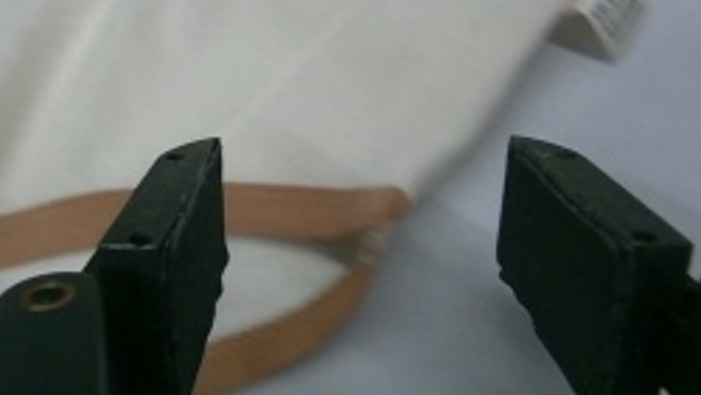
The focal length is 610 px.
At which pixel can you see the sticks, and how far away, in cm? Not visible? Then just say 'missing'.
missing
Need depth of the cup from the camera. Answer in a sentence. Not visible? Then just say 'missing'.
missing
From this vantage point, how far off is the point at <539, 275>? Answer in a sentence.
The distance from the camera to the point at <539, 275> is 8.8cm.
